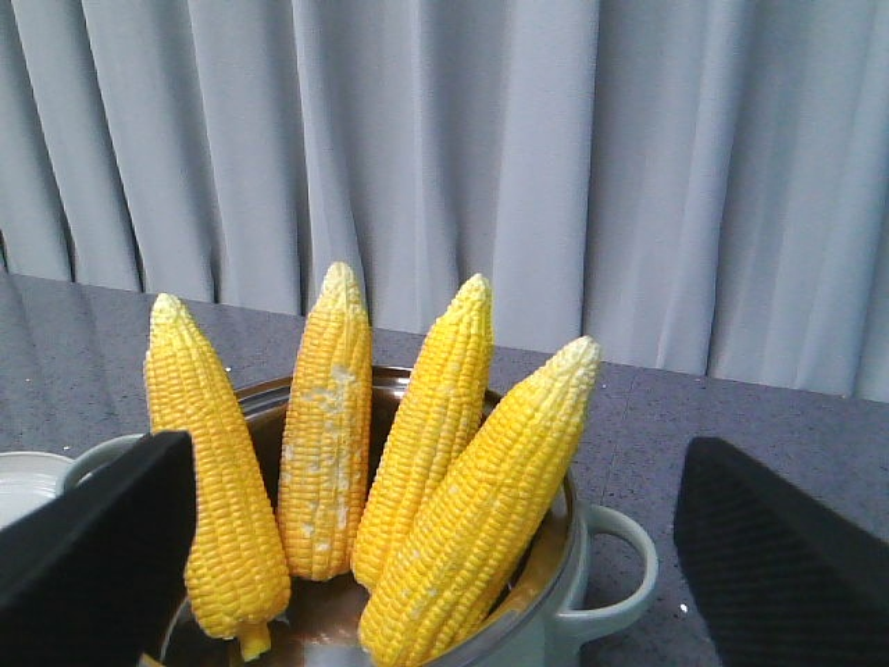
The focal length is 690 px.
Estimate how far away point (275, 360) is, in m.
0.76
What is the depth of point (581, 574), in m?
0.30
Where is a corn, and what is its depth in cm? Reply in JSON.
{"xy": [439, 410], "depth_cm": 37.3}
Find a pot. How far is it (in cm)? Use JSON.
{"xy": [538, 624], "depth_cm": 26.9}
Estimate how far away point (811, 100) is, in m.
0.59
